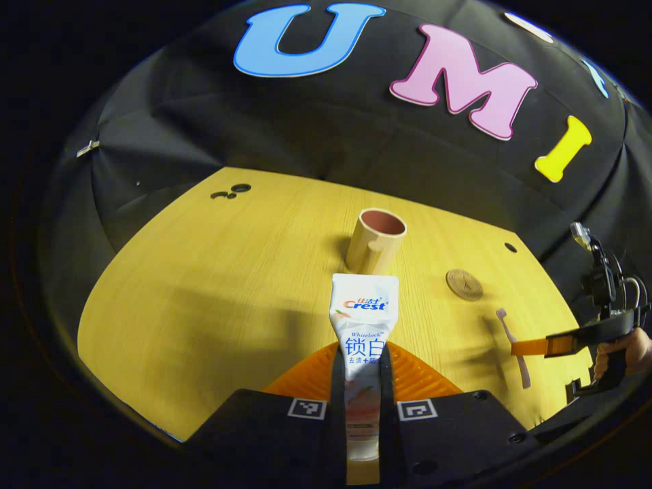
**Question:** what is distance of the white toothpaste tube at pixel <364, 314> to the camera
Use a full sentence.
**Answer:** Looking through the camera, the white toothpaste tube at pixel <364, 314> is about 0.131m away.

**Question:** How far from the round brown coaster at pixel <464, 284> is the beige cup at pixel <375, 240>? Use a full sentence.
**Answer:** distance from the beige cup at pixel <375, 240> to the round brown coaster at pixel <464, 284> is roughly 0.242m

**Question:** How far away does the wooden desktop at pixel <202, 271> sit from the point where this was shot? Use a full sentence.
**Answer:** Seen from the camera, the wooden desktop at pixel <202, 271> lies at a depth of 0.305m.

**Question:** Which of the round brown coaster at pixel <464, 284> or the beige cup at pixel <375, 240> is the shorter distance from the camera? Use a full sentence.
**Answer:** In this photo, of the round brown coaster at pixel <464, 284> and the beige cup at pixel <375, 240>, the one closer to the camera is the beige cup.

